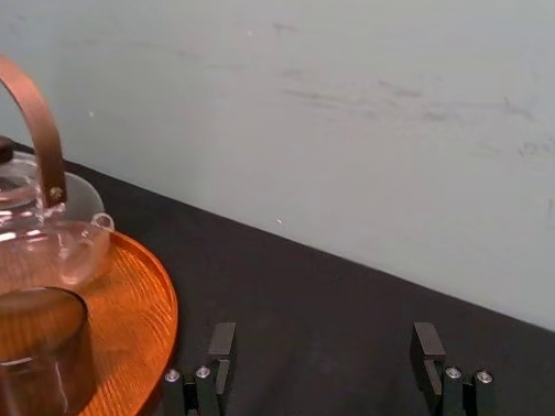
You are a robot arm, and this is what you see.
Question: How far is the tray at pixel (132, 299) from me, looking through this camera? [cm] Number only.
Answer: 37.5

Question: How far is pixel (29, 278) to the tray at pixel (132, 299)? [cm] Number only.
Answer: 7.9

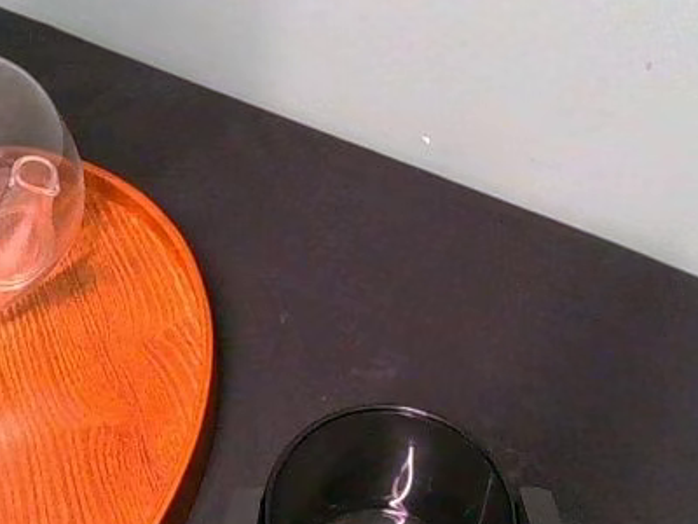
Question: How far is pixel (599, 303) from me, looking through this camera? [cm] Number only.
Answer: 31.0

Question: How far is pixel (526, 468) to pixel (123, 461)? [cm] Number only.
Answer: 14.6

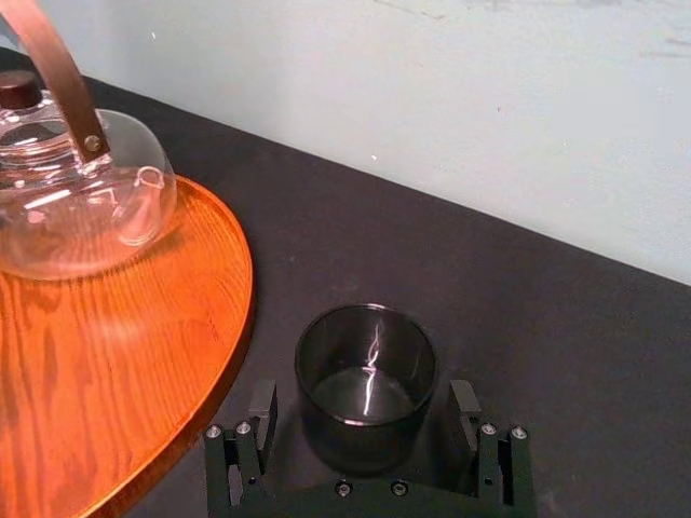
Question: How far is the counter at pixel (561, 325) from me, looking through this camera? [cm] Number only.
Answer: 28.0

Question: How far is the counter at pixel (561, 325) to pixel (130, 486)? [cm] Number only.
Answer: 26.4

